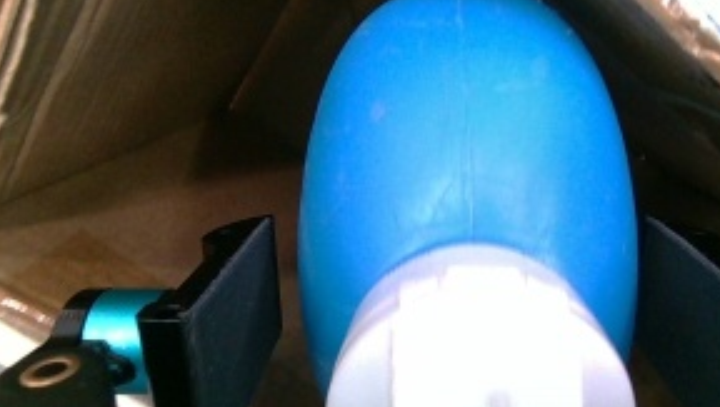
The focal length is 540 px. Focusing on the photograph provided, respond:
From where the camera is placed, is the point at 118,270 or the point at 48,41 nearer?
the point at 48,41

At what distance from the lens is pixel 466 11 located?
0.229 ft

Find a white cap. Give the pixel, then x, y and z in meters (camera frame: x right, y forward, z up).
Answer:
[483, 400], at (0.010, 0.041, -0.016)

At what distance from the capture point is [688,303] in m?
0.078

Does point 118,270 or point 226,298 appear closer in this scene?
point 226,298

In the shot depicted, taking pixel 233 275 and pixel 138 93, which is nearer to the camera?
pixel 233 275

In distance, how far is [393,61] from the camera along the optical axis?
0.224ft

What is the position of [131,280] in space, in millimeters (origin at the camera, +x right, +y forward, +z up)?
(-45, 109, -15)

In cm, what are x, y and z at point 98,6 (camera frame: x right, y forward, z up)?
(-4.1, 9.1, 3.1)

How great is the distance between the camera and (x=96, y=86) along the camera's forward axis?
0.108 meters

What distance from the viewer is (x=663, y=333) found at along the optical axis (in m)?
0.084

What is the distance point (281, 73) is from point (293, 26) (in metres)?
0.020

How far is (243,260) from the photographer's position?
0.276 ft

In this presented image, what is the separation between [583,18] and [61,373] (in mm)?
96

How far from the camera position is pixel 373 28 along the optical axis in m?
0.074

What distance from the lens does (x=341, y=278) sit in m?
0.063

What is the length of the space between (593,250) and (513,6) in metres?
0.034

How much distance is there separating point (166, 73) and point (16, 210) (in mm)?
52
